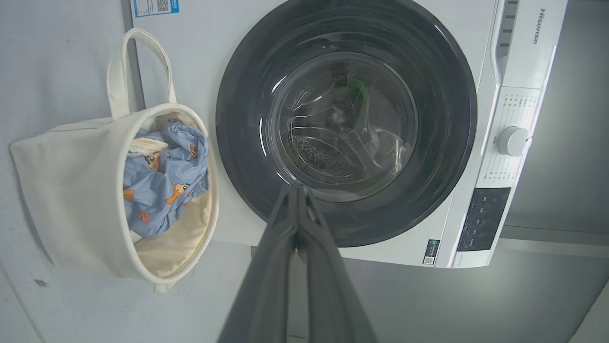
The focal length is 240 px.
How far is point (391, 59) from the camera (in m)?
0.426
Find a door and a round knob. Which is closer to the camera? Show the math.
Door: at (347, 224), depth ≈ 51.0 cm
Round knob: at (512, 141), depth ≈ 44.1 cm
Compare the depths: 44.1 < 51.0
Closer: round knob
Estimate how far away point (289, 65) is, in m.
0.453
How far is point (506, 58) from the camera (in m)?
0.400
